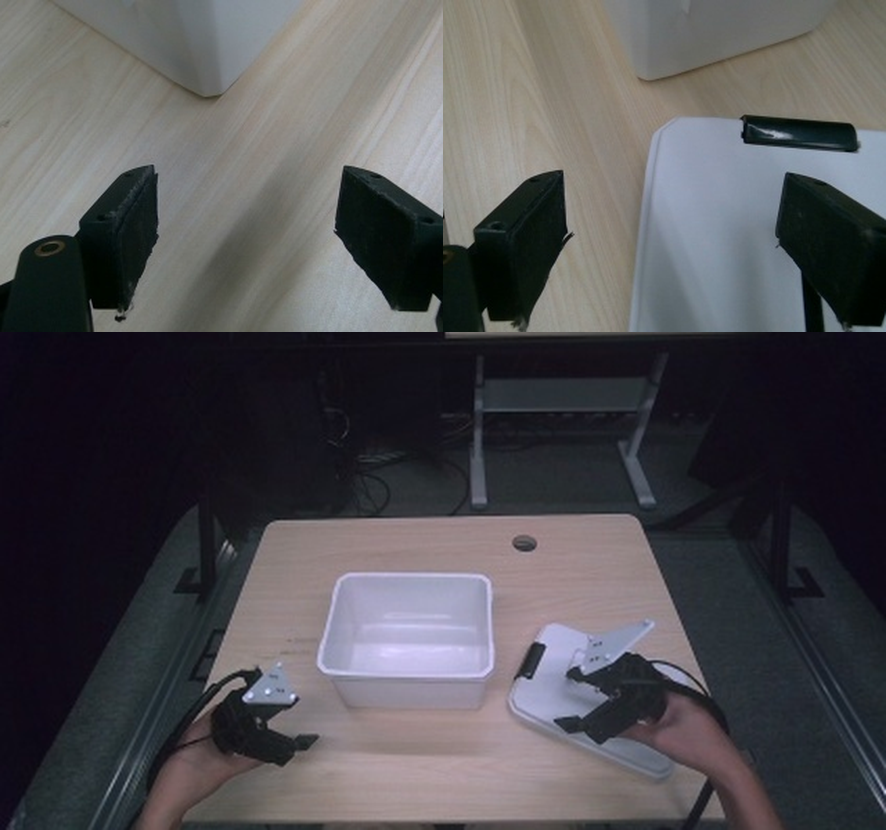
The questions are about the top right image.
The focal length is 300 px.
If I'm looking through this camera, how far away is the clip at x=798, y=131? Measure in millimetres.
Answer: 182 mm
